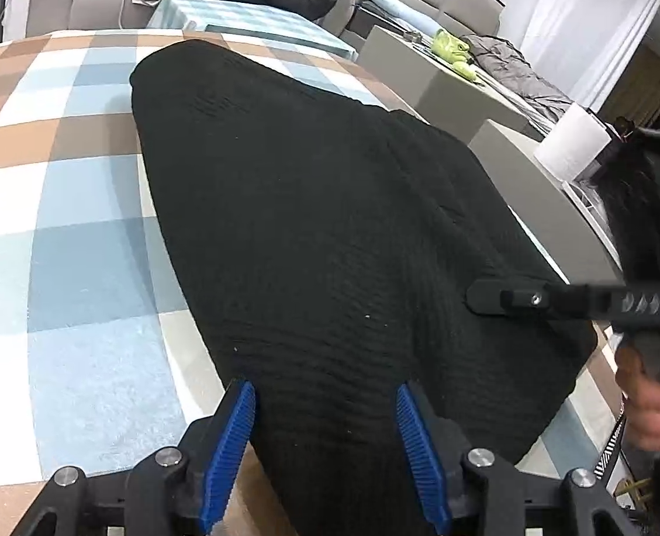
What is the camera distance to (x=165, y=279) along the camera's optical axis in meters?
0.181

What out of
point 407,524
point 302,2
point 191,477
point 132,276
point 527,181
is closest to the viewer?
point 191,477

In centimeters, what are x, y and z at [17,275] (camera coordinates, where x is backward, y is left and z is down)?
(-14.3, 17.2, 0.0)

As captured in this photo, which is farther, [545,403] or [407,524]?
[545,403]

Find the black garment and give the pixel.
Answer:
(337, 279)

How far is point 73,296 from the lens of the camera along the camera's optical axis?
152mm

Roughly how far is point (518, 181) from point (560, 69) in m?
3.224

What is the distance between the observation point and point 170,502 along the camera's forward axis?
2.25 inches

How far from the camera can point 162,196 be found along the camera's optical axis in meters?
0.186

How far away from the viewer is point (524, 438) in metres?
0.165

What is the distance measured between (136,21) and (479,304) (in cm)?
181.3

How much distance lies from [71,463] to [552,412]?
261 mm

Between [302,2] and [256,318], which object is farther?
[302,2]

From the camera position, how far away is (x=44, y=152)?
205 mm

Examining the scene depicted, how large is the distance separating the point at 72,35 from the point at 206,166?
18.79 inches

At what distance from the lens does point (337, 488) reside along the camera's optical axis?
12.1 cm

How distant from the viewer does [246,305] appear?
0.509 ft

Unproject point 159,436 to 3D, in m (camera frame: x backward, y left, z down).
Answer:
(-0.128, 0.072, 0.070)

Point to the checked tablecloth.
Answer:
[14, 232]
